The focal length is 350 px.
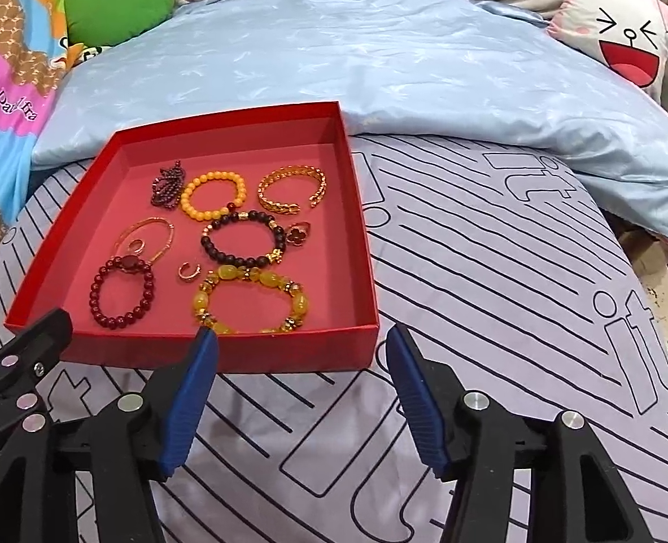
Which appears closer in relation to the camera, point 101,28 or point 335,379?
point 335,379

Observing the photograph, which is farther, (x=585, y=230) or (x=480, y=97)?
(x=480, y=97)

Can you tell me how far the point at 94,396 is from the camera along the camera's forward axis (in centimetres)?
17.8

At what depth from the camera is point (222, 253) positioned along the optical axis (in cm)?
24.4

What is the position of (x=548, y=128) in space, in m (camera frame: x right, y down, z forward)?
(0.249, -0.156, 0.320)

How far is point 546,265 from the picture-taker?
237mm

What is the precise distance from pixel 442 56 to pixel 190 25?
0.607 metres

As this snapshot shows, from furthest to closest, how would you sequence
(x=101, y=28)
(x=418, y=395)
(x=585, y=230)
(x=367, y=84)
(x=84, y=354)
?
(x=101, y=28)
(x=367, y=84)
(x=585, y=230)
(x=84, y=354)
(x=418, y=395)

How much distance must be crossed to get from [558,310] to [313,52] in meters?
0.451

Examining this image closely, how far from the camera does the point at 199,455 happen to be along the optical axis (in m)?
0.163

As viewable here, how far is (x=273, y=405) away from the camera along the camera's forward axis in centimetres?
18.3

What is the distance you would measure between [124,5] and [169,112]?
67.3 centimetres

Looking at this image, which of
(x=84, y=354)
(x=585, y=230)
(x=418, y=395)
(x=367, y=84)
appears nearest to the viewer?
(x=418, y=395)

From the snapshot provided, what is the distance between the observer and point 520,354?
19.6 centimetres

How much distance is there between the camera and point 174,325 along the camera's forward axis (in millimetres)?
213

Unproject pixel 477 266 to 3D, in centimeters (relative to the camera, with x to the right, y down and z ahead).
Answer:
(10.4, -0.2, 23.8)

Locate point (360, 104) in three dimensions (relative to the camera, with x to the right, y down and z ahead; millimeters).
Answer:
(30, -168, 326)

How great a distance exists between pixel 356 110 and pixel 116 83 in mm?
408

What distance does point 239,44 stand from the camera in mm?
481

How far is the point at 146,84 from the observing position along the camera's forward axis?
1.301 feet

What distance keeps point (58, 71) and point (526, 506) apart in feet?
2.774

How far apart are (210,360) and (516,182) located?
0.313 meters

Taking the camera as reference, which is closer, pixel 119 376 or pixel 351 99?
pixel 119 376
